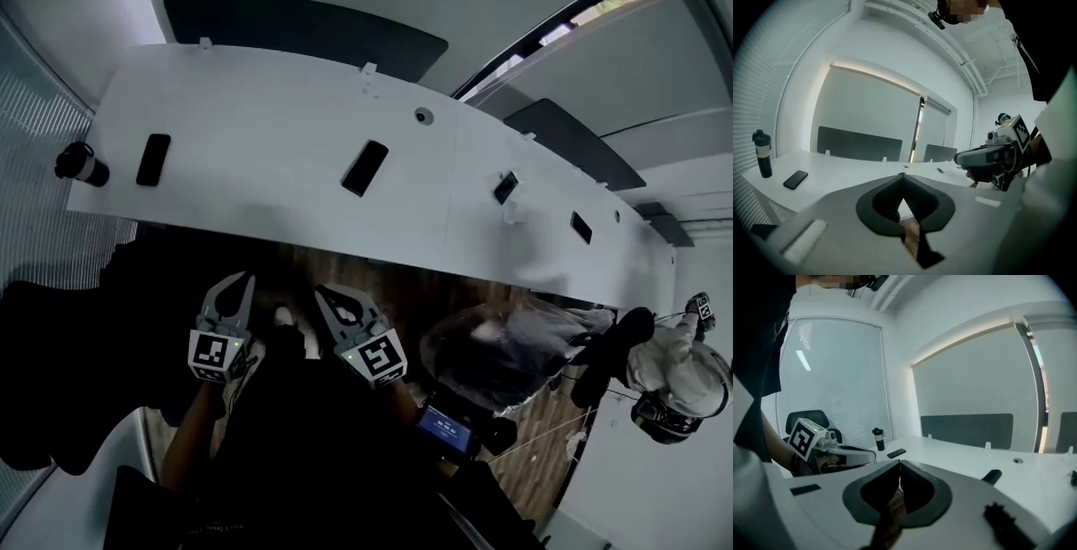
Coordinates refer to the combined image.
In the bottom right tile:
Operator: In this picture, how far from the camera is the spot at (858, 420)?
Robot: 84.7 centimeters
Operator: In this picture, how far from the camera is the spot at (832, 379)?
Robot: 69.6 centimeters
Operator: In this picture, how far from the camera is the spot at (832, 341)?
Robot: 65.7 centimeters
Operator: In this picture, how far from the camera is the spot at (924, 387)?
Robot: 111.4 centimeters
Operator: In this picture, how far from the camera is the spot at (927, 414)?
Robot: 113.7 centimeters
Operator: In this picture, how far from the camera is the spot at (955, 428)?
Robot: 68.9 centimeters
